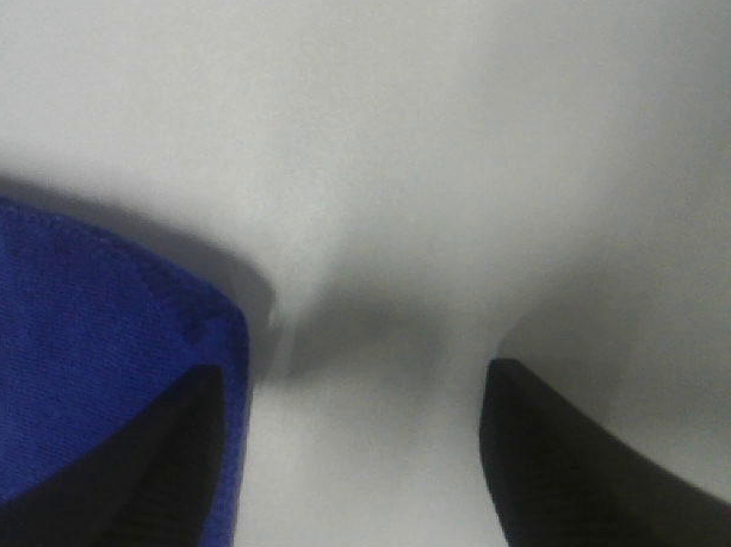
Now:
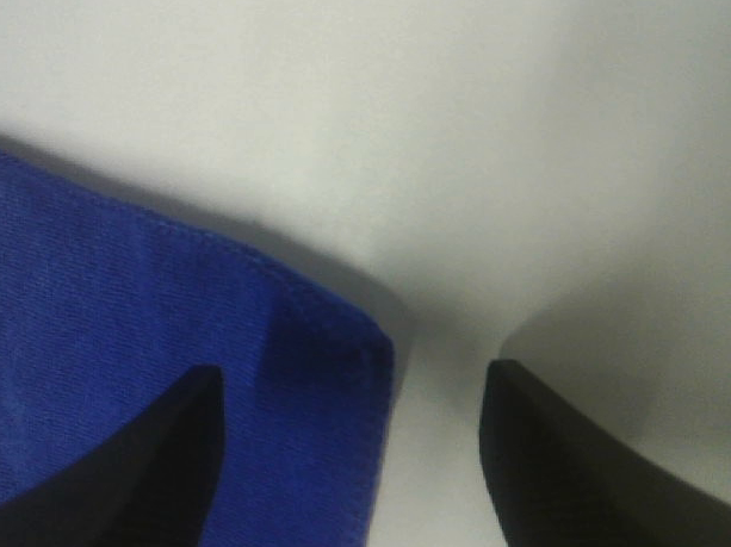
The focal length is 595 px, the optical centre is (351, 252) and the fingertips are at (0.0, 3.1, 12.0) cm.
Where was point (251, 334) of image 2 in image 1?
[113, 315]
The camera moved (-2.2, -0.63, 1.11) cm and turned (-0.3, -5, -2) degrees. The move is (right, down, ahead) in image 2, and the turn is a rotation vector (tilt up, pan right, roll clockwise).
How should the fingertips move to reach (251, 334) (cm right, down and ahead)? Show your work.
Match in image 1: (113, 315)
Lens distortion: small
With the camera's turn undone = (113, 315) rotated by (0.3, 5, 2) degrees = (170, 303)
Disparity in x = 170 - 251 = -81 px
Pixels from centre = 170 - 351 = -181 px
Depth = (focal length · move right - pixels from centre · move ahead) / disparity = (595 · (-2.2) - (-181) · 1.11) / (-81) = (-1309 - (-200.91)) / (-81) = -1108.09 / (-81) = 13.7 cm
Right of the camera = (x - centre x) · depth / focal length = (251 - 351) · 13.7 / 595 = -2.3 cm
Down from the camera = (y - centre y) · depth / focal length = (334 - 252) · 13.7 / 595 = 1.9 cm
From the fingertips = (right, down, depth) - fingertips = (-2.3, 1.9, 13.7) - (0.0, 3.1, 12.0) = (-2.3, -1.2, 1.7) cm
Between the fingers? no
